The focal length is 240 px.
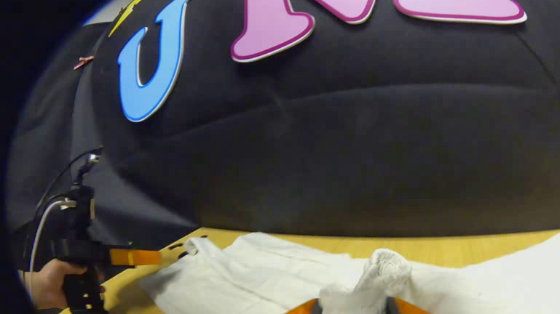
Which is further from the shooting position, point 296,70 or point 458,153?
point 296,70

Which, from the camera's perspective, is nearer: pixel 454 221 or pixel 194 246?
pixel 454 221

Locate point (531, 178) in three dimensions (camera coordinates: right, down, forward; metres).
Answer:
(0.287, 0.010, 0.153)

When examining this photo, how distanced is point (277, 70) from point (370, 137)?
15.2cm

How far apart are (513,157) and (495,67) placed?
12.2cm

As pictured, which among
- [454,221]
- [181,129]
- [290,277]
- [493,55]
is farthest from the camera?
[181,129]

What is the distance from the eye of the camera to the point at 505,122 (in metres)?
0.162

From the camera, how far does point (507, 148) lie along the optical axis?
166 millimetres

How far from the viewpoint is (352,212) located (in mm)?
312

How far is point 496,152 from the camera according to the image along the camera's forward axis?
0.577 ft

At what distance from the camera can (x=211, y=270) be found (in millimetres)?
366

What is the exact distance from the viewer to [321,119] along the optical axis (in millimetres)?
276

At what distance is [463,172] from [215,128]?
36.3 centimetres

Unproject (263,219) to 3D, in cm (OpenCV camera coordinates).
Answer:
(-3.5, 12.9, 42.4)

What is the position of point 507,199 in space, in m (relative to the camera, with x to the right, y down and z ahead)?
(0.270, 0.045, 0.178)

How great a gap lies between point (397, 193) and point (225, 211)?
13.91 inches

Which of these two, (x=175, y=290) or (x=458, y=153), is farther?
(x=175, y=290)

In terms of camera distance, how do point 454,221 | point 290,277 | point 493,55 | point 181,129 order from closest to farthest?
point 493,55 < point 454,221 < point 290,277 < point 181,129

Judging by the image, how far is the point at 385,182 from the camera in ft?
0.867

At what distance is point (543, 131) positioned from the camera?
0.436 ft

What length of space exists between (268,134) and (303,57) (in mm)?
125

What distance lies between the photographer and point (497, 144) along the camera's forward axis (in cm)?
17.3

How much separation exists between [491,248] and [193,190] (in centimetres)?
57.6
